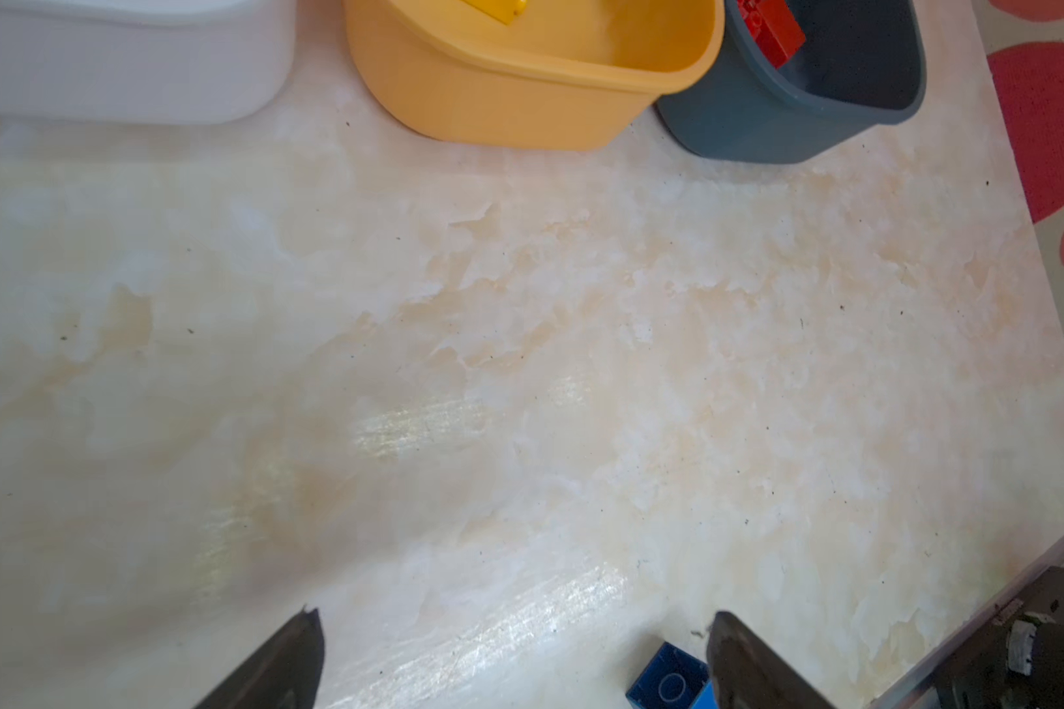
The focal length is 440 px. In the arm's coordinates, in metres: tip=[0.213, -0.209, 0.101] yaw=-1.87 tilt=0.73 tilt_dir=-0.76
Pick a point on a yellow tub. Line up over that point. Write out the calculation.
Yellow tub: at (543, 83)
Spot straight below the gripper: (426, 554)
Offset right in the image: about 0.025 m
Offset up in the image: about 0.162 m
Image right, in the arm's axes = (cos(yaw), sin(yaw)) = (cos(-1.87), sin(-1.87)) = (-0.295, -0.956)
Image up, in the arm's axes = (-sin(yaw), cos(yaw)) = (0.956, -0.295)
Move = offset right * image right + offset up * image up = 0.025 * (-0.295, -0.956) + 0.162 * (0.956, -0.295) = (0.147, -0.072) m
Goal = tip + move = (0.213, -0.209) + (0.147, -0.072) = (0.360, -0.281) m
Length of the move = sqrt(0.147^2 + (-0.072)^2) = 0.164 m
Lined up to begin with (within 0.02 m)? 0.164 >= 0.02, so no
